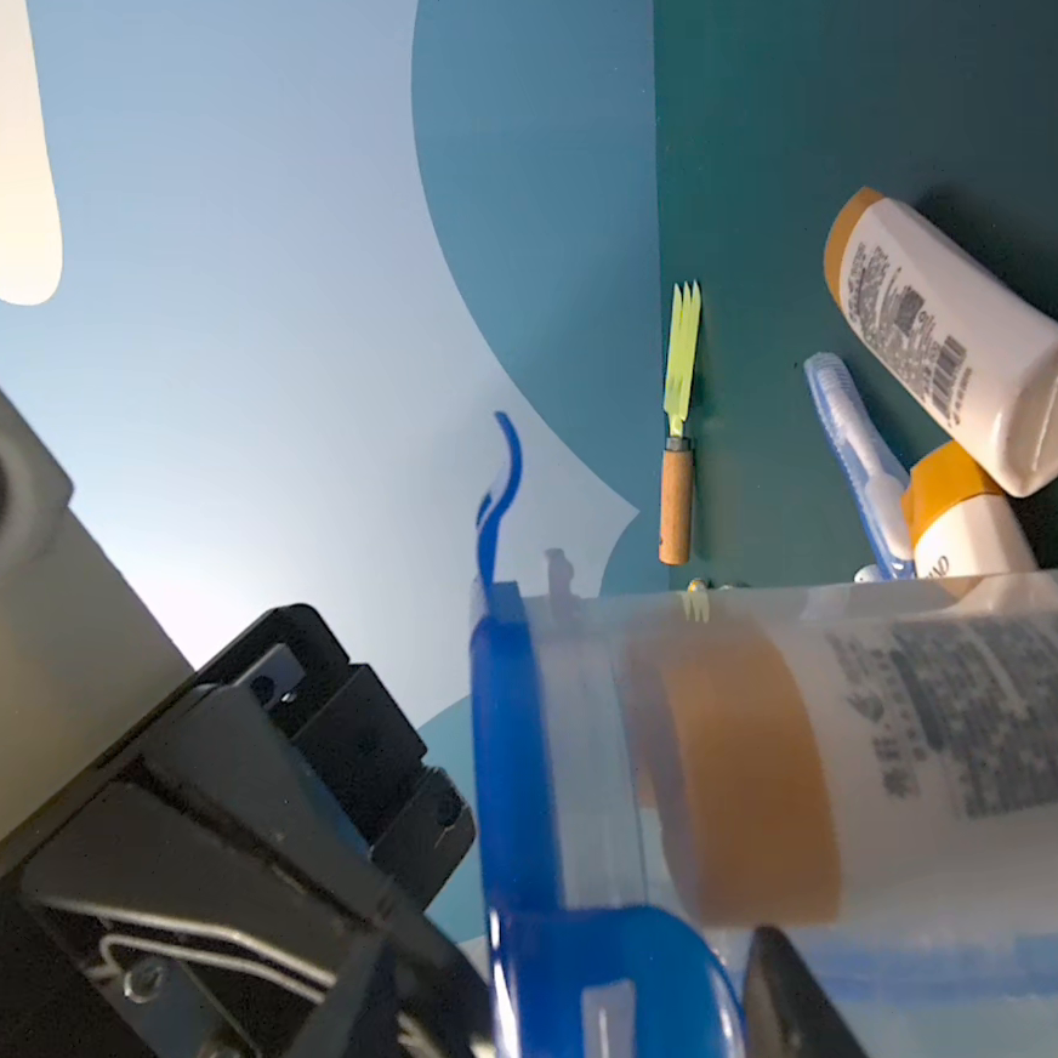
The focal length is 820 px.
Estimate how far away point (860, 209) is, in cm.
25.6
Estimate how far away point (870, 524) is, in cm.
27.8
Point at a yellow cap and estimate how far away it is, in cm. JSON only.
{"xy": [860, 200], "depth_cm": 25.8}
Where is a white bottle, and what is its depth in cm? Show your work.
Position in the image: (999, 373)
Opposite edges: (905, 385), (1006, 286)
Apparent span = √((1006 − 905)² + (385 − 286)²) = 141 px
Real span ≈ 3.4 cm
Depth = focal length × real span ÷ apparent span = 820 × 3.4 ÷ 141 = 19.8 cm
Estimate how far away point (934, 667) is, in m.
0.120
